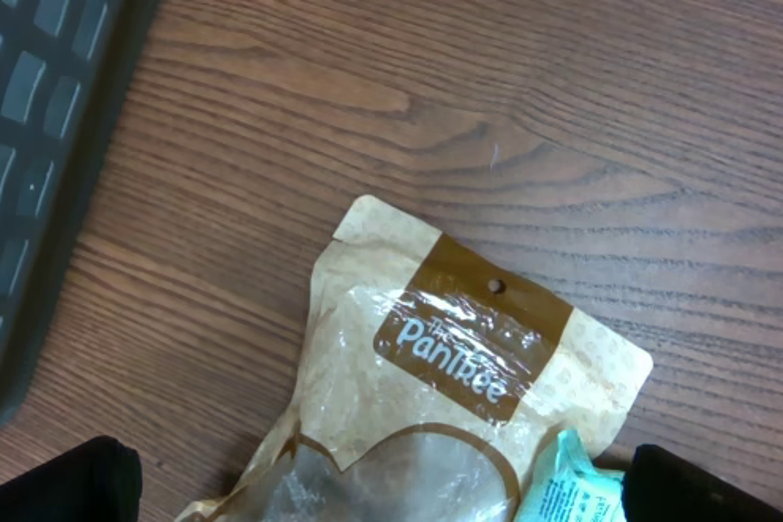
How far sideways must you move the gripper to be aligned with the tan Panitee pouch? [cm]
3.6 centimetres right

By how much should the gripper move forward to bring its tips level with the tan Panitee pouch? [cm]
11.4 centimetres

